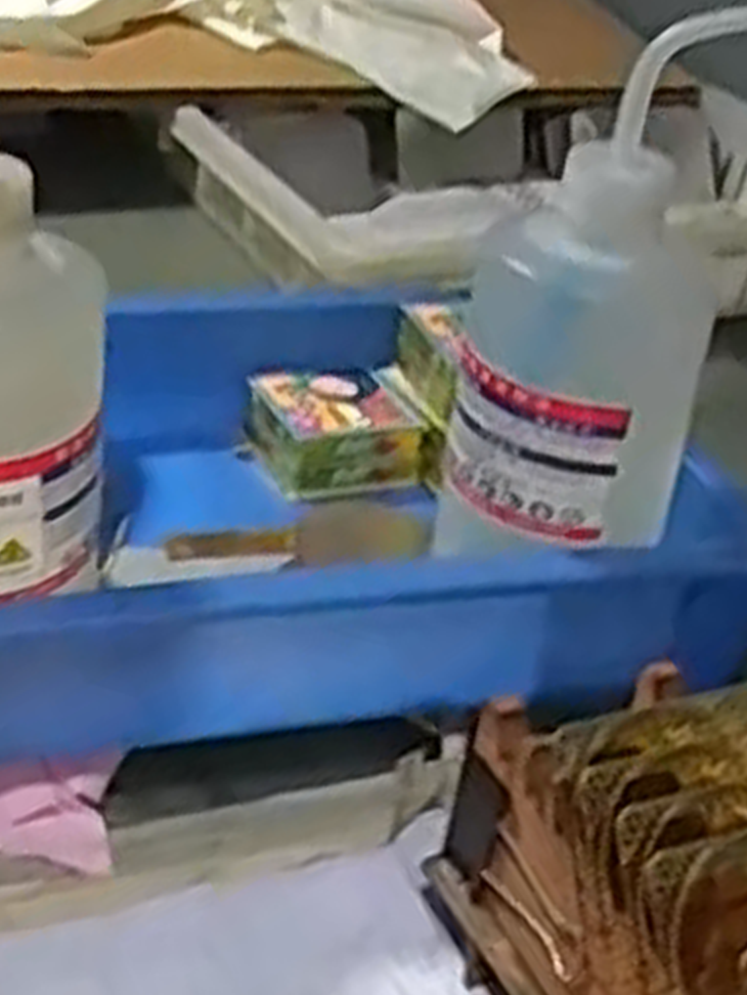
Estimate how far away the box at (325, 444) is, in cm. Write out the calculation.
Edge pixels: (246, 435), (428, 435)
Actual size ≈ 7.1 cm
Size in pixels = 428 - 246 = 182 px
Focal length ≈ 1570 px
Depth = focal length × actual size / size in pixels = 1570 × 7.1 / 182 = 61.2 cm
